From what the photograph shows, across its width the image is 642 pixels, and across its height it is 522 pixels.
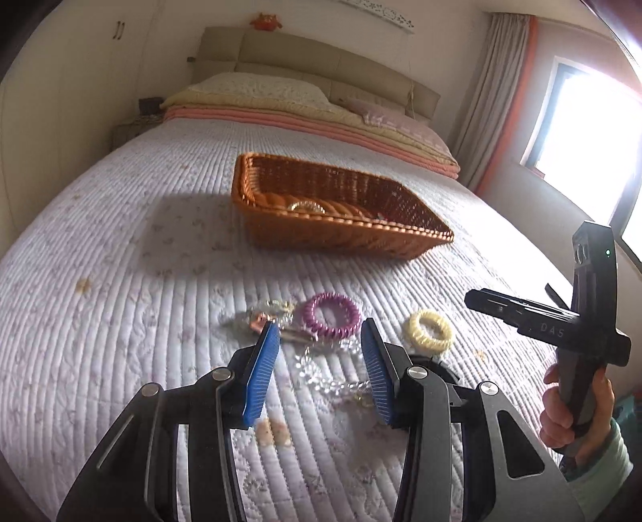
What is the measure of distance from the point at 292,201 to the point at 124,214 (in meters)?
0.242

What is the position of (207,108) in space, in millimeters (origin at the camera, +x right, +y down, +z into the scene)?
(-509, -701, 852)

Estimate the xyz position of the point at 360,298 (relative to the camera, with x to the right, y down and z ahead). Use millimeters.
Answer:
(40, 33, 249)

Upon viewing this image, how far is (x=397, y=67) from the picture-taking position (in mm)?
1459

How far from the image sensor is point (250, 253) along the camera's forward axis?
25.5 cm

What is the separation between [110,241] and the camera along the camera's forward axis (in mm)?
199

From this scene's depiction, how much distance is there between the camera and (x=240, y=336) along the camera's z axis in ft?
0.580

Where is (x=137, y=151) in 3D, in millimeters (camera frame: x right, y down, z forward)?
(-432, -267, 413)

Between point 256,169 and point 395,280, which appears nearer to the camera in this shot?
point 395,280

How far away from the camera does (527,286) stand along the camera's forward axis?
0.437 metres

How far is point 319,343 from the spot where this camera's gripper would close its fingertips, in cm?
6.7

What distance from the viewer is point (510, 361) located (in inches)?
9.01

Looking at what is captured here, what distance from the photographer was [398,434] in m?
0.145

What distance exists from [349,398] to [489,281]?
14.37 inches

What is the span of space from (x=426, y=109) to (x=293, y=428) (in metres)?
2.238

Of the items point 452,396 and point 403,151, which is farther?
point 403,151

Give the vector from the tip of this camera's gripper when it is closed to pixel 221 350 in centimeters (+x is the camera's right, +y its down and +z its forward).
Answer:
(-7.3, 2.7, 3.2)

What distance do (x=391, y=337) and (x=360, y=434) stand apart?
101 mm

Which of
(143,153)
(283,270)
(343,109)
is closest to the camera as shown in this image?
(283,270)

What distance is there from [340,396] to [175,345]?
126 mm

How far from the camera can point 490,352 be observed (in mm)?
235

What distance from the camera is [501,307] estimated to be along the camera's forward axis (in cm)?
17.5

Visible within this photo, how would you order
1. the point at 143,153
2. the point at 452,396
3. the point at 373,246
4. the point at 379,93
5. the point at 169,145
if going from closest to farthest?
the point at 452,396
the point at 373,246
the point at 143,153
the point at 169,145
the point at 379,93

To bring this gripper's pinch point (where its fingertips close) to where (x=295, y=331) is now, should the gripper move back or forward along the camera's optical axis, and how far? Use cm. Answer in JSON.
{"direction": "forward", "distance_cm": 6.1}

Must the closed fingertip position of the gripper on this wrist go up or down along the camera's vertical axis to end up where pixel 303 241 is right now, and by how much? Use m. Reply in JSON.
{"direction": "up", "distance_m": 0.060}

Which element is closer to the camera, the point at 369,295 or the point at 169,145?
the point at 369,295

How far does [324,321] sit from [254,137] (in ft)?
2.379
